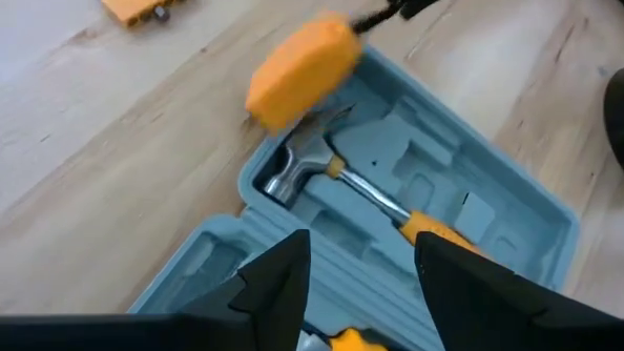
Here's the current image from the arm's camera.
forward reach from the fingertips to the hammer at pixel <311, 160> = 8.0 centimetres
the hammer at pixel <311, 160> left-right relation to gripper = left
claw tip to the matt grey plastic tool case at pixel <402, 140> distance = 11.2 centimetres
